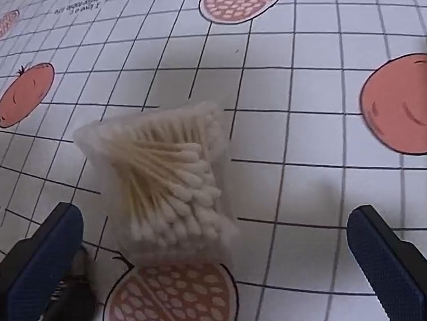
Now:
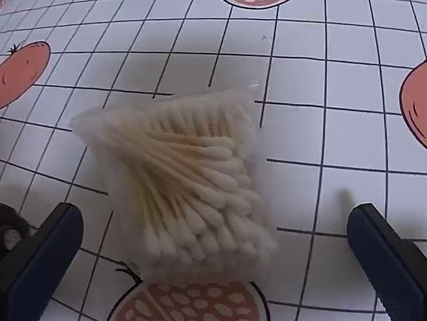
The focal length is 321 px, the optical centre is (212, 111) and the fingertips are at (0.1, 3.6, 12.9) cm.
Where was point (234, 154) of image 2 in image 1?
[201, 157]
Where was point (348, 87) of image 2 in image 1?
[311, 92]
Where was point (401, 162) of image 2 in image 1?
[358, 158]
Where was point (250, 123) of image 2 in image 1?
[219, 129]
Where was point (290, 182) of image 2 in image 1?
[257, 180]
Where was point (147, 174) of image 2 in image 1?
[134, 176]
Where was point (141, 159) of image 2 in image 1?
[128, 164]
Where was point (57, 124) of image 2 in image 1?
[62, 137]
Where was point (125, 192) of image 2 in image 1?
[114, 191]
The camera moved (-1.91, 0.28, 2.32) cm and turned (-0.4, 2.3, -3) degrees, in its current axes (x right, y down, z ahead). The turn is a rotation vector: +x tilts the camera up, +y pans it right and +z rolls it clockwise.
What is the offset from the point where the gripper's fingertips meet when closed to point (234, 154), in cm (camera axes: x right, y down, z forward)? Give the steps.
In image 1: (201, 157)
Lens distortion: small
With the camera's turn undone = (201, 157) rotated by (0.4, -2.3, 3) degrees = (186, 154)
Shift in x = 186 − 234 = -48 px
Pixels from centre = 186 − 212 = -26 px
Depth = (focal length × move right − pixels from centre × move ahead) / shift = (321 × (-1.91) − (-26) × 2.32) / (-48) = (-613.11 − (-60.32)) / (-48) = -552.79 / (-48) = 11.5 cm
Right of the camera = (x − centre x) × depth / focal length = (234 − 212) × 11.5 / 321 = 0.8 cm
Down from the camera = (y − centre y) × depth / focal length = (154 − 111) × 11.5 / 321 = 1.5 cm
From the fingertips = (right, down, depth) − fingertips = (0.8, 1.5, 11.5) − (0.1, 3.6, 12.9) = (0.7, -2.1, -1.4) cm
Is that point where the fingertips would close? no
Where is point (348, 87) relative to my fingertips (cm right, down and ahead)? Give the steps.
In image 1: (311, 92)
Lens distortion: too large to triangulate
Depth by eye ≈ 14.6 cm
Right of the camera ≈ 6.7 cm
Down from the camera ≈ -1.1 cm
From the fingertips = (right, down, depth) − fingertips = (6.7, -1.1, 14.6) − (0.1, 3.6, 12.9) = (6.6, -4.7, 1.7) cm
Is that point where the fingertips would close? no
